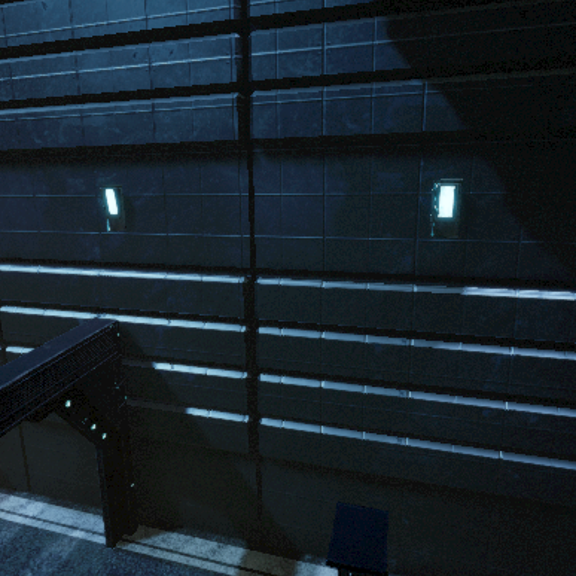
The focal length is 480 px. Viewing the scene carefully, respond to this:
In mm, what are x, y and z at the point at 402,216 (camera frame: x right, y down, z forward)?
(1832, -1178, 7927)

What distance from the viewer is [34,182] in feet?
30.4

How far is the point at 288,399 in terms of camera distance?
29.7 feet

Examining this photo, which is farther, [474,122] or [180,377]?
[180,377]

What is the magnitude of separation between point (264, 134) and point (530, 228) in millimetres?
4399

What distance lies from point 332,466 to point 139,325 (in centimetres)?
461

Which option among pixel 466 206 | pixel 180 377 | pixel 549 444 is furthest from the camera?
pixel 180 377

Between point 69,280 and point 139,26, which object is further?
point 69,280

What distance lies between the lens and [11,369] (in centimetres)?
709

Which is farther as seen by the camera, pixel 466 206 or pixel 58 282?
pixel 58 282

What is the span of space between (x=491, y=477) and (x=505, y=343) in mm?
2354

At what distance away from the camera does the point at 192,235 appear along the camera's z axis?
29.0 ft

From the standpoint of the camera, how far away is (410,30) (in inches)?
276

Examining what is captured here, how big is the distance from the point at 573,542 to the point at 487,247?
17.6 feet

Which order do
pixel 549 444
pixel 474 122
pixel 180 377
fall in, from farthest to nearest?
pixel 180 377, pixel 549 444, pixel 474 122

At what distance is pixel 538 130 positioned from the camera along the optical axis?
7.06 metres

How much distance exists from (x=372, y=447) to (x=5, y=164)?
30.1 feet

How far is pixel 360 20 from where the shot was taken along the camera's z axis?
7148 mm

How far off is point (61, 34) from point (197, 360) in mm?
6531

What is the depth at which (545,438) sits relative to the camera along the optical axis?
26.8ft

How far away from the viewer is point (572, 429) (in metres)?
8.04

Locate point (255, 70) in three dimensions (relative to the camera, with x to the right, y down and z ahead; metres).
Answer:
(-0.56, -3.54, 7.60)

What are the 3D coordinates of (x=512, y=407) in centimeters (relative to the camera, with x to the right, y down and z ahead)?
(361, 192, 818)
